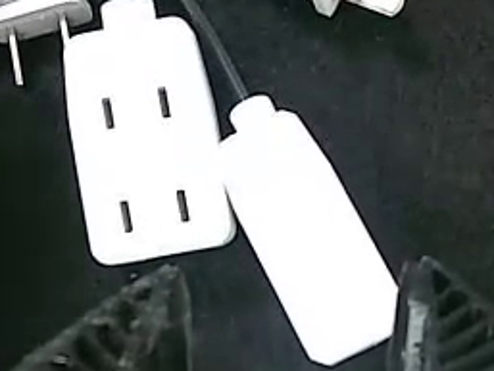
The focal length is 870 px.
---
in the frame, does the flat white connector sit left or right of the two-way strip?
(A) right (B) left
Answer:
A
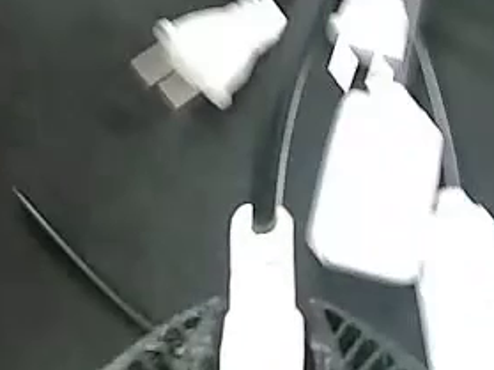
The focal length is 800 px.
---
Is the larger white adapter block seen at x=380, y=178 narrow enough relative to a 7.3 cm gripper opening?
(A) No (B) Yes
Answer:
B
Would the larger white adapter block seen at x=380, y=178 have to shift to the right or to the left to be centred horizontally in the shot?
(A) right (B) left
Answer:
B
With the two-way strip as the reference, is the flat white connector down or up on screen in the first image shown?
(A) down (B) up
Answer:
A
